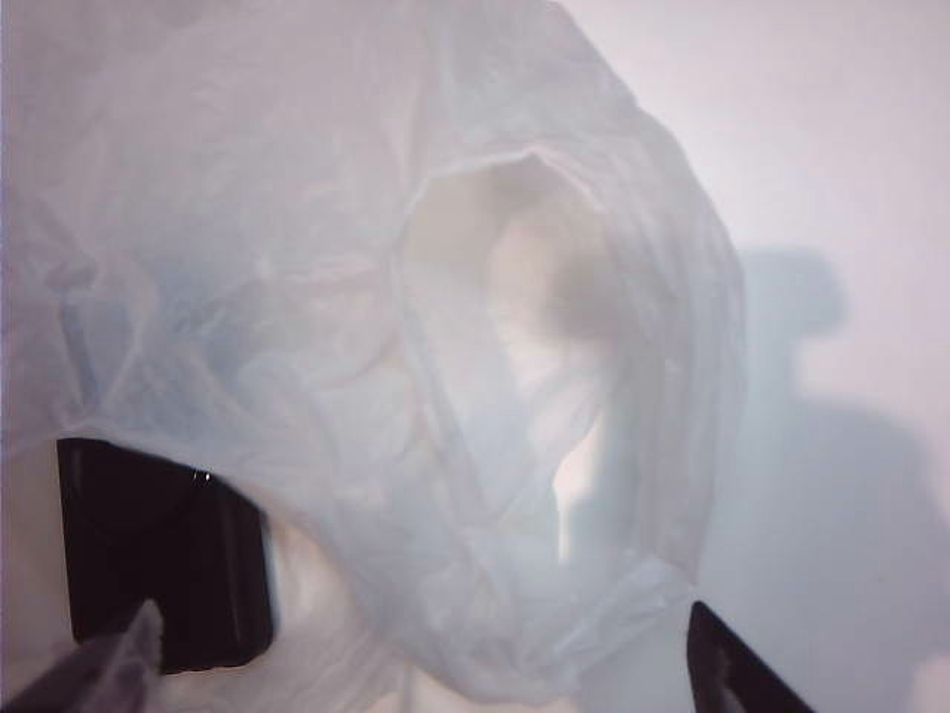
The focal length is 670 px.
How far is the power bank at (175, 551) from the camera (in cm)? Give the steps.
Real size ≈ 7.2 cm
Edge pixels: (65, 561), (265, 544)
Apparent size = √((265 - 65)² + (561 - 544)²) = 201 px
Distance = focal length · real size / apparent size = 670 · 7.2 / 201 = 24.0 cm
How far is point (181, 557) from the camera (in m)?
0.219
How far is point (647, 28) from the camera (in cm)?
22.0
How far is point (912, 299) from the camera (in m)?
0.192
